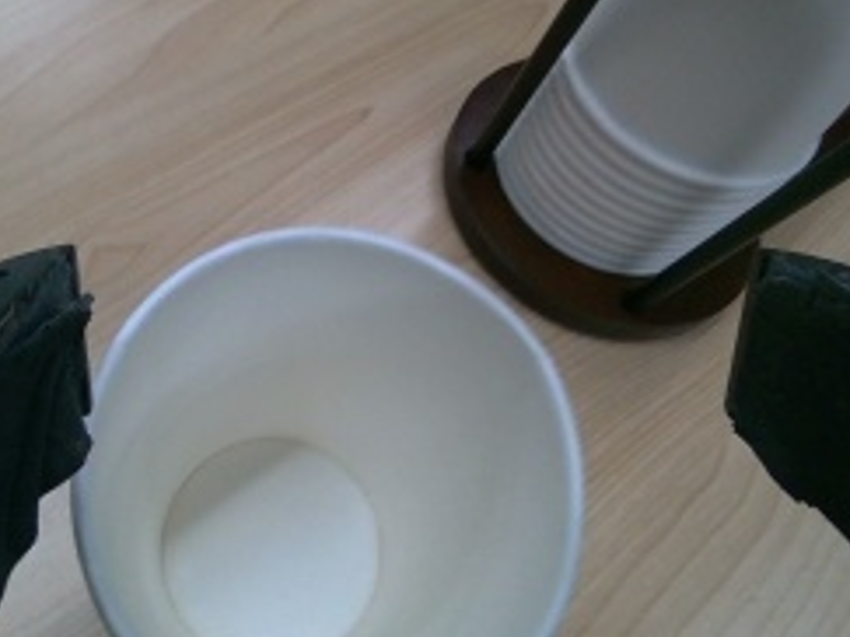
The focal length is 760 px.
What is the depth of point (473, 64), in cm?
28.1
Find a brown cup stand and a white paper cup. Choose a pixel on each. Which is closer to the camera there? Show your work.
Brown cup stand: pixel (603, 302), depth ≈ 22.4 cm
White paper cup: pixel (330, 491), depth ≈ 19.4 cm
Depths: 19.4 < 22.4
Closer to the camera: white paper cup
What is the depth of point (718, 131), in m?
0.177
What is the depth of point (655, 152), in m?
0.188
